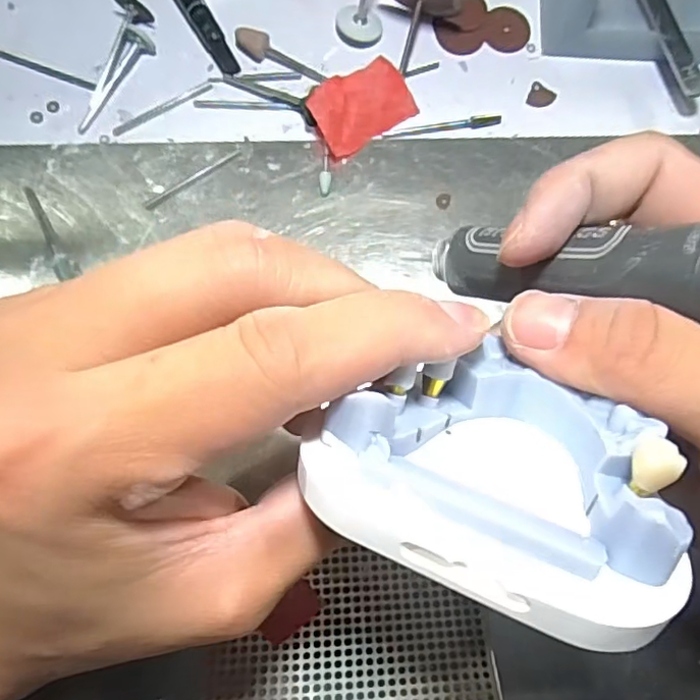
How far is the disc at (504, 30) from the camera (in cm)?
25.1
